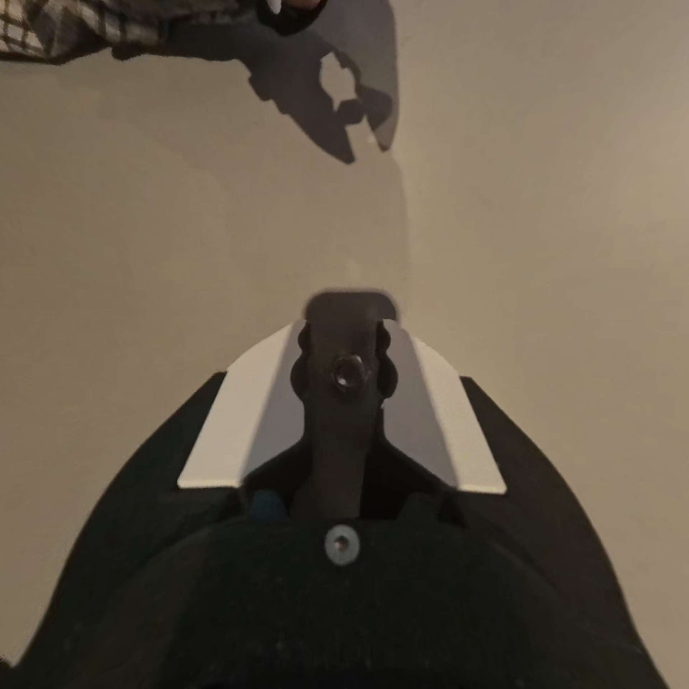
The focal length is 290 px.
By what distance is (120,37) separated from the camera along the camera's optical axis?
18.3 cm

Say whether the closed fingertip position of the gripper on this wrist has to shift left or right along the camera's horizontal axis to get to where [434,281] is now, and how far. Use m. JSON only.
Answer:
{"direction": "right", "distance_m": 0.046}

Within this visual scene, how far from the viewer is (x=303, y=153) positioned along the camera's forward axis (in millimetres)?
170

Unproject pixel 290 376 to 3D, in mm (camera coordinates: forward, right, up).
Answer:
(92, -17, -10)

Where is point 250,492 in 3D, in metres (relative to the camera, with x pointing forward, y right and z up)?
(0.062, -0.020, -0.032)

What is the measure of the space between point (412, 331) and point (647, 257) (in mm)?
119

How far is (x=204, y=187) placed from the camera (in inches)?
6.77

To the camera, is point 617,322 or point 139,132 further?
point 139,132

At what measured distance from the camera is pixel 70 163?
0.184 metres

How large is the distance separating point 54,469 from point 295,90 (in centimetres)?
25.3

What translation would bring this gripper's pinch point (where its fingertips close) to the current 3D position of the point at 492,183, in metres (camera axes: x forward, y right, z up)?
(0.012, 0.079, 0.077)

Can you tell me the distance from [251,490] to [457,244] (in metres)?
0.146

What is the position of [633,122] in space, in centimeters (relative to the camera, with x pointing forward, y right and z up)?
(15.4, 15.4, 11.8)

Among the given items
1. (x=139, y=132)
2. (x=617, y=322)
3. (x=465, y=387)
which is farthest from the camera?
(x=139, y=132)

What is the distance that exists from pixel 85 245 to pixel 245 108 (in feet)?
0.419

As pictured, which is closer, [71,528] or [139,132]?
[71,528]

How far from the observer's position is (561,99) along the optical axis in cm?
16.1

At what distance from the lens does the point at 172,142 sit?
180mm

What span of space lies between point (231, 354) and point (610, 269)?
0.638ft

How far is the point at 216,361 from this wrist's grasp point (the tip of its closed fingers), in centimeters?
7.0

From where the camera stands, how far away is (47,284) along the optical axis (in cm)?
16.9

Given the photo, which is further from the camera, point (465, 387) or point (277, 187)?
point (277, 187)

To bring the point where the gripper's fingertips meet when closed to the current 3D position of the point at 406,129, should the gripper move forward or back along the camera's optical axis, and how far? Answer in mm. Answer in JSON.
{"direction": "forward", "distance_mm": 23}

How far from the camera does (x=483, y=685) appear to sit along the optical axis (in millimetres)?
36

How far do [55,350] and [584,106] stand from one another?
0.321 meters

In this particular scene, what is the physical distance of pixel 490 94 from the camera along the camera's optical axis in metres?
0.166

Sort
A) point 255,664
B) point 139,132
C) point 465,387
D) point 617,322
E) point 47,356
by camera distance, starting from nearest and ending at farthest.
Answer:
point 255,664
point 465,387
point 617,322
point 47,356
point 139,132
